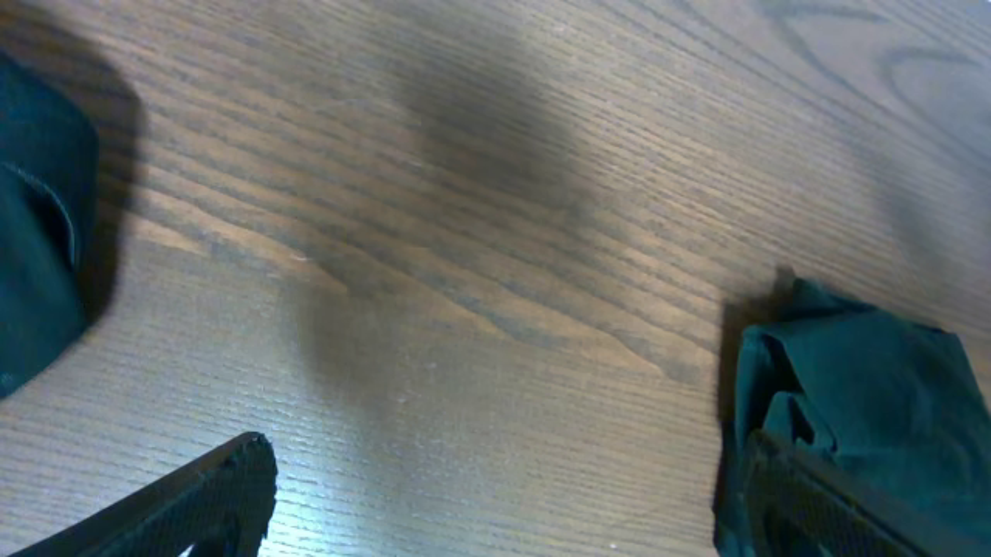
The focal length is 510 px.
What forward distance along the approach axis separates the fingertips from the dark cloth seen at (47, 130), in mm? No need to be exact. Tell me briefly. 94 mm along the approach axis.
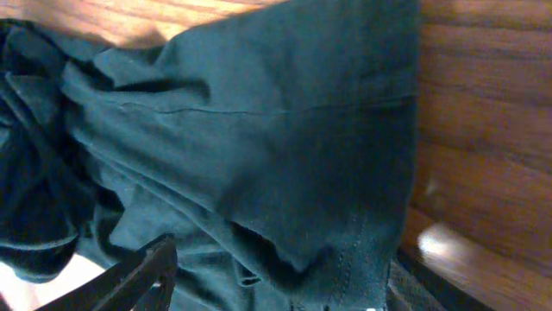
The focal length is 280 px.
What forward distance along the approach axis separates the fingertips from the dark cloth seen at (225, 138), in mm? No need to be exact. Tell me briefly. 35 mm along the approach axis.
